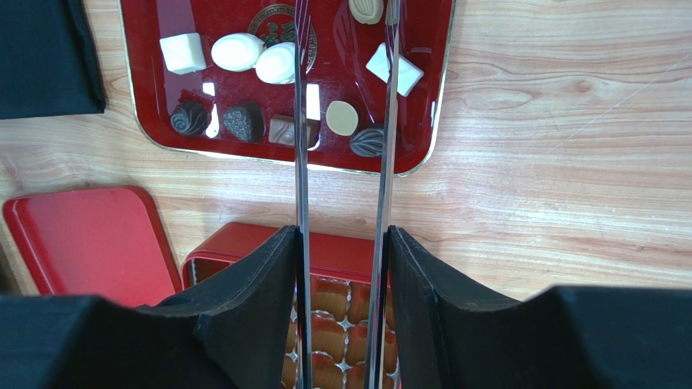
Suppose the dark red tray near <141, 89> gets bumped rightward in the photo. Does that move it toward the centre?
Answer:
yes
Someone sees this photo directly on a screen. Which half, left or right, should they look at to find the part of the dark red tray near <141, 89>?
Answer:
left
